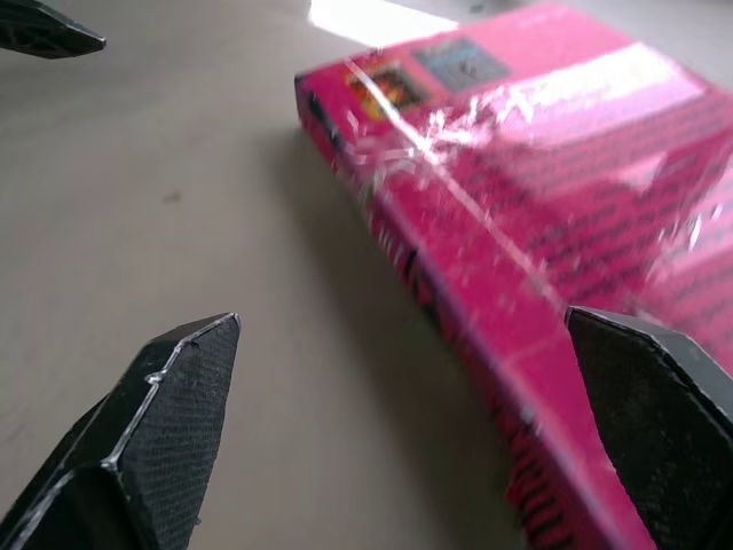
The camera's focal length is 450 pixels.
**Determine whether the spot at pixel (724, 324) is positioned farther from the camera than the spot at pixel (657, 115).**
No

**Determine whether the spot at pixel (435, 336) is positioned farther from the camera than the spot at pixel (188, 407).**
Yes

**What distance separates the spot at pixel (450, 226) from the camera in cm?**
Approx. 16.2 cm

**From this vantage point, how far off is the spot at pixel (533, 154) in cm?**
Approx. 18.0 cm

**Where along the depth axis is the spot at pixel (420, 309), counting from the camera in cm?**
Approx. 17.0 cm

